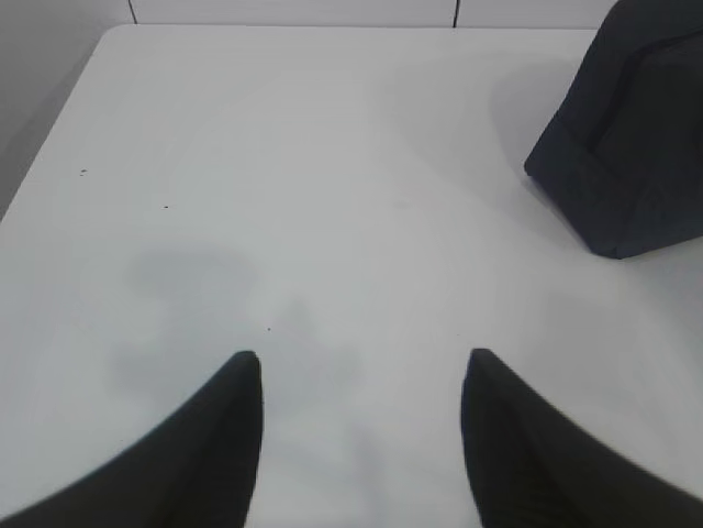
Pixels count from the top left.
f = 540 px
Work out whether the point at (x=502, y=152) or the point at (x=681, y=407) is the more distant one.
point at (x=502, y=152)
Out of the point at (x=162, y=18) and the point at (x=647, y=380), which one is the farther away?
point at (x=162, y=18)
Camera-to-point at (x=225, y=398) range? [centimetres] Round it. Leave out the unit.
10
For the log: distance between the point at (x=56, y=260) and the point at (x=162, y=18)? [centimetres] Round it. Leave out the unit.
32
